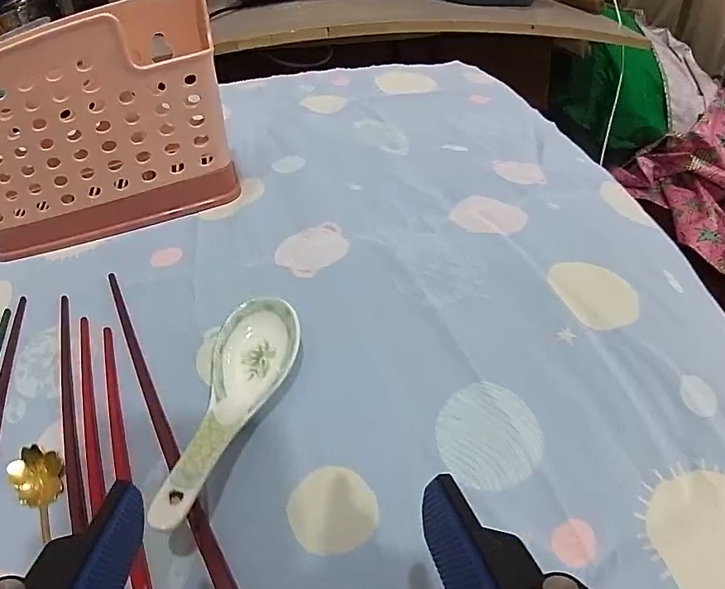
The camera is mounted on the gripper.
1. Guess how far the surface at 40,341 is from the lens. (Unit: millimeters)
241 millimeters
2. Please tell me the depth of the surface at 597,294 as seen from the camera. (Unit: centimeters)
26.1 centimeters
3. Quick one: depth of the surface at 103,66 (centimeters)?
24.8 centimeters
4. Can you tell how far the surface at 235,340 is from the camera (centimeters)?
23.6 centimeters
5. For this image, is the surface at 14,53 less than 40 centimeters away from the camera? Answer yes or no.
Yes
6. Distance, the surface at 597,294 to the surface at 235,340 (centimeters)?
19.2 centimeters
